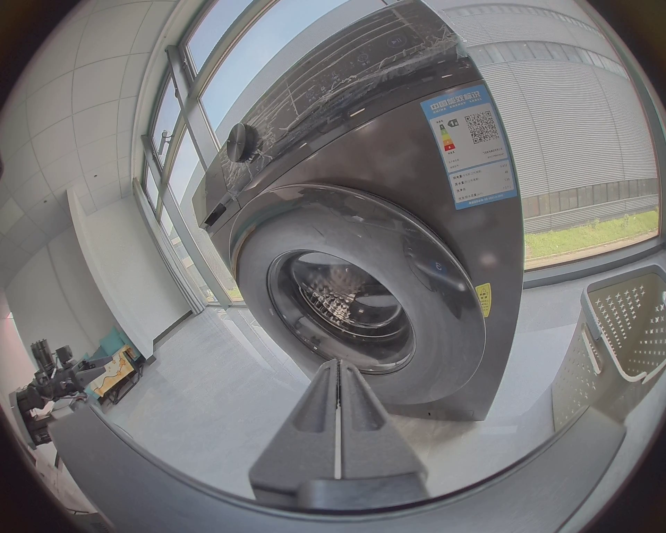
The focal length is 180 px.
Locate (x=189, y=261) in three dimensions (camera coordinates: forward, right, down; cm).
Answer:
(262.5, -250.6, -8.4)

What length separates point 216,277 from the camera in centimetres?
216.5

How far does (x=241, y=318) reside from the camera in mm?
1787

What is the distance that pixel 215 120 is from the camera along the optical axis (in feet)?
3.191

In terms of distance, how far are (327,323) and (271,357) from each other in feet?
2.523

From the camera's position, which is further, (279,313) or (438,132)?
(279,313)

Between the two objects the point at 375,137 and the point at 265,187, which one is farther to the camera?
the point at 265,187

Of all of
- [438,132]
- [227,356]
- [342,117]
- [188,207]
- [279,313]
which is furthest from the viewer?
[188,207]

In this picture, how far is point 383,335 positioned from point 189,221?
8.099 ft

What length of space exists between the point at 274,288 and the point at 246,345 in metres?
1.165

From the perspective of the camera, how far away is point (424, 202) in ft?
0.544

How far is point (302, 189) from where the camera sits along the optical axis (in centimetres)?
21.8

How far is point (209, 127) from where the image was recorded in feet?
3.289

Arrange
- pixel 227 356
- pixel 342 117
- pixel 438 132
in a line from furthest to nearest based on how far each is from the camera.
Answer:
pixel 227 356 > pixel 342 117 > pixel 438 132

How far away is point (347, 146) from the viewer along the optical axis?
0.551 feet

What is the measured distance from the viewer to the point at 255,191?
25.4 centimetres

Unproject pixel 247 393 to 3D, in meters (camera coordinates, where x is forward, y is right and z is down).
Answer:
(0.785, -0.457, 0.677)

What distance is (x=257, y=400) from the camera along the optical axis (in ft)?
2.368

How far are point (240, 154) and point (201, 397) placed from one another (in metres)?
1.394

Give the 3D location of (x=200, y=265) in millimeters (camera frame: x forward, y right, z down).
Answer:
(2054, -1751, -13)

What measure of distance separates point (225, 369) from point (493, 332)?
1.451m

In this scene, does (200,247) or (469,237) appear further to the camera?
(200,247)

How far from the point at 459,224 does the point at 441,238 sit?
0.081ft
